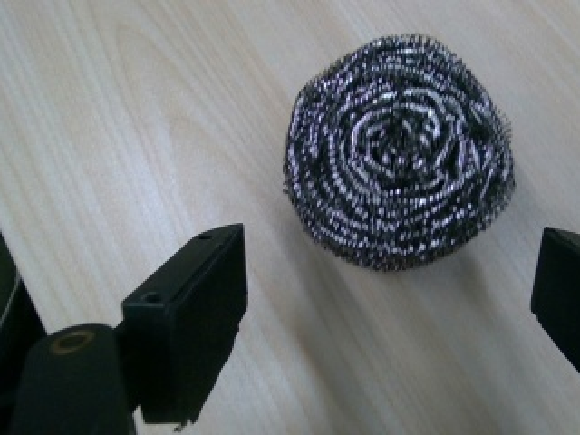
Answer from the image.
Not the length, the width: how wide is the steel scourer at (x=399, y=151)? -> about 54 millimeters
How far from the camera would you say the steel scourer at (x=399, y=151) is? -> about 92 millimeters
